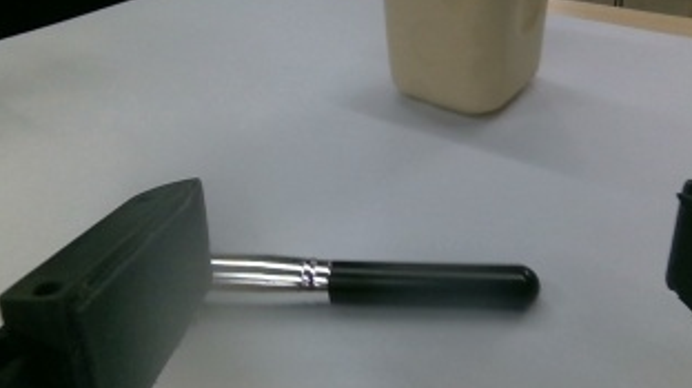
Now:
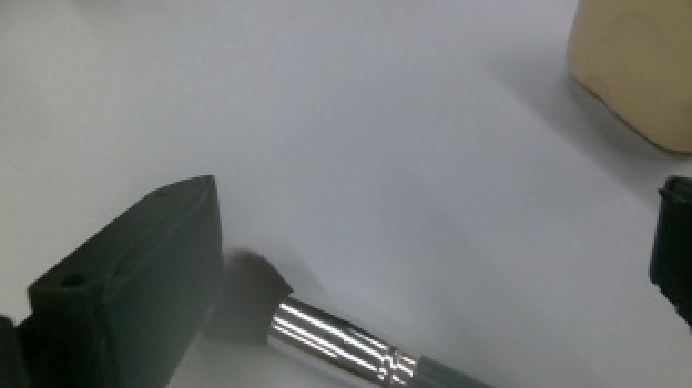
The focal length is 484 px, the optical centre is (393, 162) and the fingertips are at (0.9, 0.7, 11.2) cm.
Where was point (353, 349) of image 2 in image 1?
[277, 271]
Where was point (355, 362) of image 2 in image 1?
[283, 281]
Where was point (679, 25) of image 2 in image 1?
[445, 17]
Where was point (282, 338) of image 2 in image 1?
[222, 287]
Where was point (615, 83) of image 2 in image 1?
[427, 78]
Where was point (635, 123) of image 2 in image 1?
[450, 104]
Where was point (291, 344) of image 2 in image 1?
[230, 290]
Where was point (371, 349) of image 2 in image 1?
[291, 265]
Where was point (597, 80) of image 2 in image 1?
[416, 82]
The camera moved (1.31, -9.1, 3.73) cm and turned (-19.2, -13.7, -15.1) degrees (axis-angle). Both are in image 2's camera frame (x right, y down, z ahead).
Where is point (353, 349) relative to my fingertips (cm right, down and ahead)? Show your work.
In image 1: (277, 271)
Lens distortion: small
Corrected for the turn = (277, 271) rotated by (19.2, 13.7, 15.1) degrees = (393, 89)
Disparity in y = 89 - 349 = -260 px
Pixels from centre = 89 - 162 = -73 px
Depth = (focal length * move down - pixels from centre * move ahead) / disparity = (484 * (-9.1) - (-73) * 3.73) / (-260) = (-4404.4 - (-272.29)) / (-260) = -4132.11 / (-260) = 15.9 cm
Right of the camera = (x - centre x) * depth / focal length = (353 - 393) * 15.9 / 484 = -1.3 cm
Down from the camera = (y - centre y) * depth / focal length = (349 - 162) * 15.9 / 484 = 6.1 cm
Offset = (right, down, depth) - fingertips = (-1.3, 6.1, 15.9) - (0.9, 0.7, 11.2) = (-2.2, 5.4, 4.7) cm
Is that point where the fingertips would close? no
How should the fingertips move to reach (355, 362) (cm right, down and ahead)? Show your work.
In image 1: (283, 281)
Lens distortion: small
Corrected for the turn = (283, 281) rotated by (19.2, 13.7, 15.1) degrees = (396, 100)
Disparity in y = 100 - 362 = -262 px
Pixels from centre = 100 - 162 = -62 px
Depth = (focal length * move down - pixels from centre * move ahead) / disparity = (484 * (-9.1) - (-62) * 3.73) / (-262) = (-4404.4 - (-231.26)) / (-262) = -4173.14 / (-262) = 15.9 cm
Right of the camera = (x - centre x) * depth / focal length = (355 - 393) * 15.9 / 484 = -1.2 cm
Down from the camera = (y - centre y) * depth / focal length = (362 - 162) * 15.9 / 484 = 6.6 cm
Offset = (right, down, depth) - fingertips = (-1.2, 6.6, 15.9) - (0.9, 0.7, 11.2) = (-2.1, 5.9, 4.7) cm
Is that point where the fingertips would close? no
